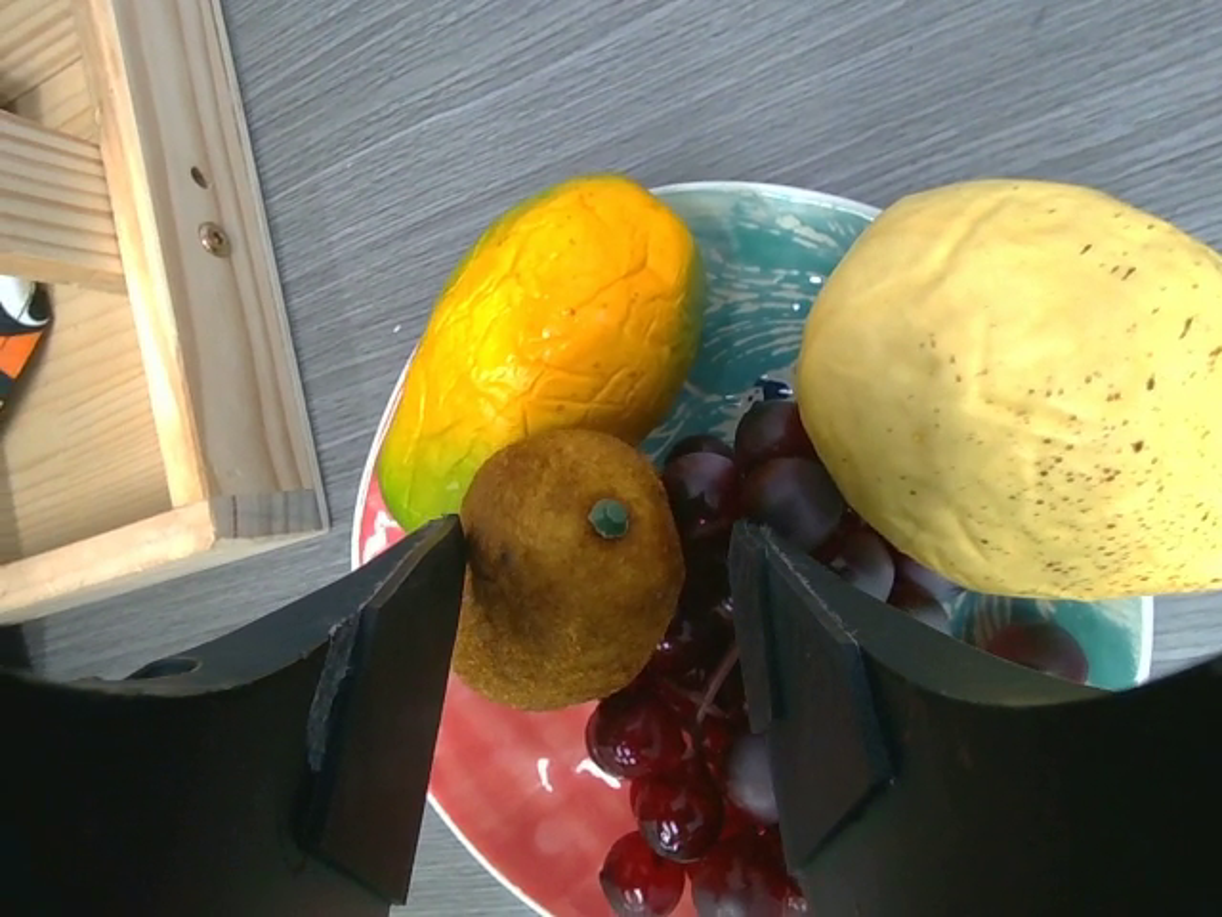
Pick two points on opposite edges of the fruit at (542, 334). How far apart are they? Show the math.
Physical span ≈ 7.7 cm
Opposite edges: (403, 388), (700, 274)
Apparent span = √((700 − 403)² + (388 − 274)²) = 318 px
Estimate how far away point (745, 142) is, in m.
0.220
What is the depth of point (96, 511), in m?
0.311
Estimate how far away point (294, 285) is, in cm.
27.8
